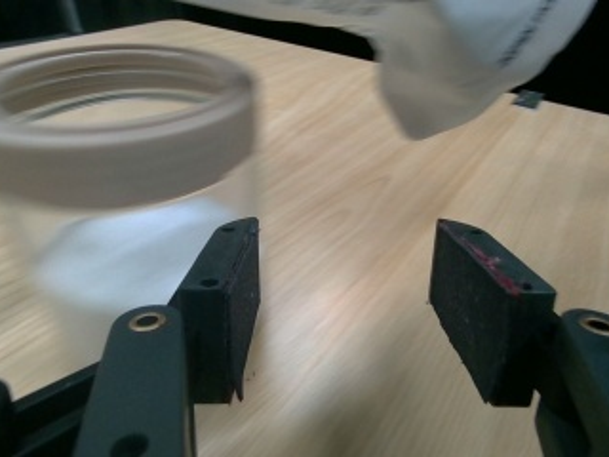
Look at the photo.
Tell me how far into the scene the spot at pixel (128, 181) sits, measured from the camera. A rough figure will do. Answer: ~9 cm.
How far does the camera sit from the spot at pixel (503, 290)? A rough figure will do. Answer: ~7 cm.
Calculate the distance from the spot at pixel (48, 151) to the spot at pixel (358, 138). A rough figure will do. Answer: ~25 cm.
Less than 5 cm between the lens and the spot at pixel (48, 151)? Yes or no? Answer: No.
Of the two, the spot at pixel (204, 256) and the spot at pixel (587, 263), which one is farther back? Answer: The spot at pixel (587, 263).
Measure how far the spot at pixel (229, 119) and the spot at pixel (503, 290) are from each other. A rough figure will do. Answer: ~7 cm.
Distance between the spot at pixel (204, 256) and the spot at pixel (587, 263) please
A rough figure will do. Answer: ~20 cm.
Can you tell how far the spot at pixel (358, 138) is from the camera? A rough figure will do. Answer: ~31 cm.
